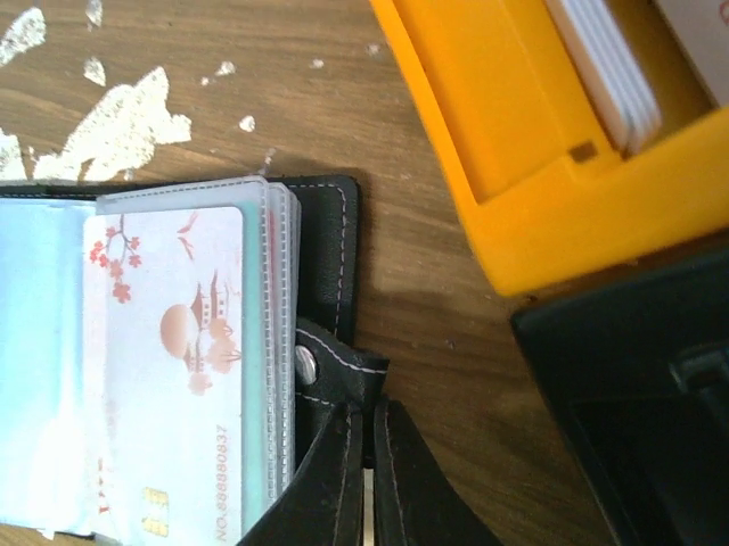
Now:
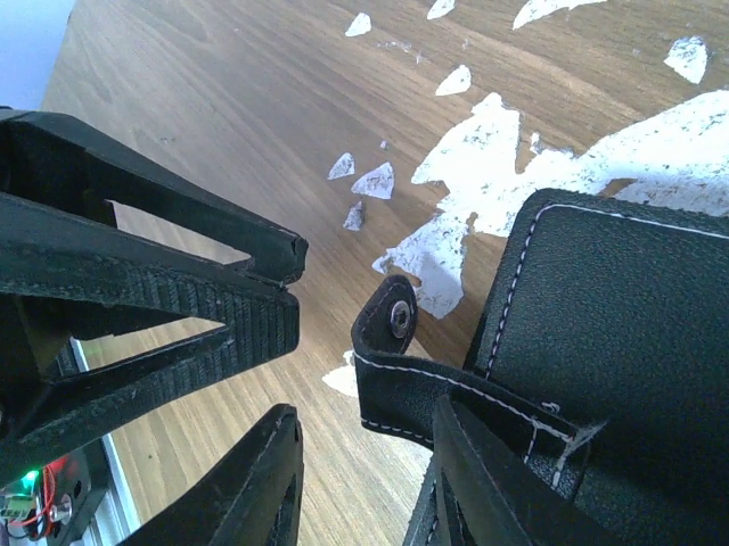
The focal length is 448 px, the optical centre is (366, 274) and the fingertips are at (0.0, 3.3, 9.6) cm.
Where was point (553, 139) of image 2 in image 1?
[41, 147]
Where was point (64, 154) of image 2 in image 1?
out of view
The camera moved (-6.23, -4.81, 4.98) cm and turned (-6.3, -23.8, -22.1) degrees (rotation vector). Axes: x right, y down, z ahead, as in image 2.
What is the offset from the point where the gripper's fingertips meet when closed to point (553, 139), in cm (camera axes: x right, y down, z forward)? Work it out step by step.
Match in image 1: (41, 147)
Lens distortion: small
Without the rotation = (41, 147) rotated by (6.3, 23.8, 22.1) degrees = (326, 49)
Shift in x = 326 − 553 = -227 px
Pixels from centre = 326 − 366 = -40 px
Depth = (focal length × move right − pixels from centre × move ahead) ÷ shift = (448 × (-6.23) − (-40) × 4.98) ÷ (-227) = (-2791.04 − (-199.2)) ÷ (-227) = -2591.84 ÷ (-227) = 11.4 cm
Right of the camera = (x − centre x) × depth ÷ focal length = (553 − 366) × 11.4 ÷ 448 = 4.8 cm
Down from the camera = (y − centre y) × depth ÷ focal length = (139 − 274) × 11.4 ÷ 448 = -3.4 cm
Offset = (right, down, depth) − fingertips = (4.8, -3.4, 11.4) − (0.0, 3.3, 9.6) = (4.8, -6.7, 1.8) cm
Between the fingers? no
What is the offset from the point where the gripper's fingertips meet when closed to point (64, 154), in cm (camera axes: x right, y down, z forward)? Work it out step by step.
Match in image 1: out of view, so can't triangulate
Depth by eye ≈ 11.4 cm
Right of the camera = (x − centre x) × depth ÷ focal length = (64 − 366) × 11.4 ÷ 448 = -7.7 cm
Down from the camera = (y − centre y) × depth ÷ focal length = (154 − 274) × 11.4 ÷ 448 = -3.1 cm
Offset = (right, down, depth) − fingertips = (-7.7, -3.1, 11.4) − (0.0, 3.3, 9.6) = (-7.7, -6.4, 1.8) cm
Between the fingers? no
